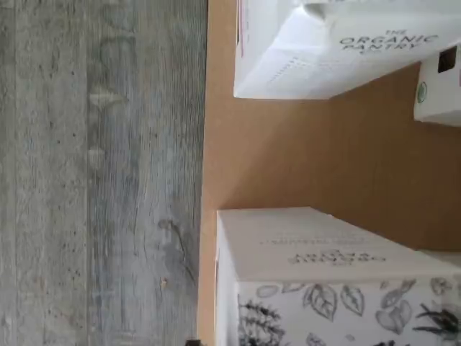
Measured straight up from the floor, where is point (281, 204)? 0.075 m
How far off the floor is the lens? 0.367 m
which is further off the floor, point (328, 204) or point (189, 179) Point (328, 204)
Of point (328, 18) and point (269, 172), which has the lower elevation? Point (269, 172)
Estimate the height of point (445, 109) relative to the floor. 0.121 m
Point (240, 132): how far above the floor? 0.072 m
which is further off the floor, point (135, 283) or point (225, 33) Point (225, 33)
